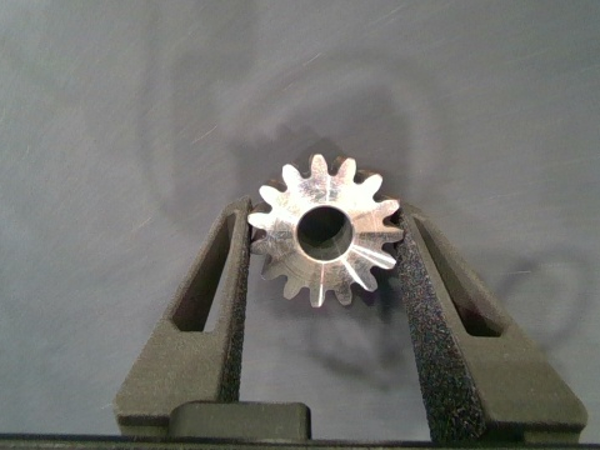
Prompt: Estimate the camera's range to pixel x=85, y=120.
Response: about 13.5 centimeters

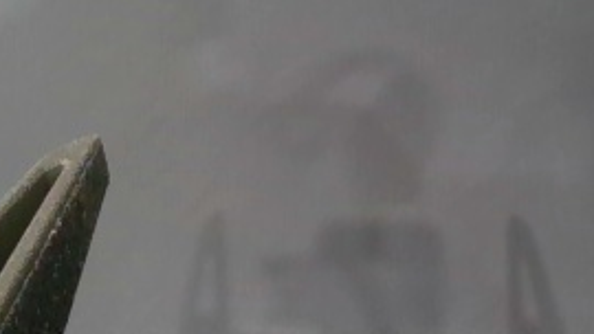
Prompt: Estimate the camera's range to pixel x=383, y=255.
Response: about 24.1 centimeters

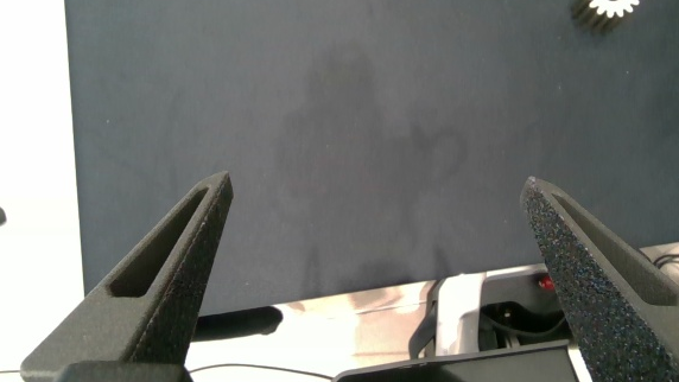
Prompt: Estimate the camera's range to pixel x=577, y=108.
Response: about 32.4 centimeters

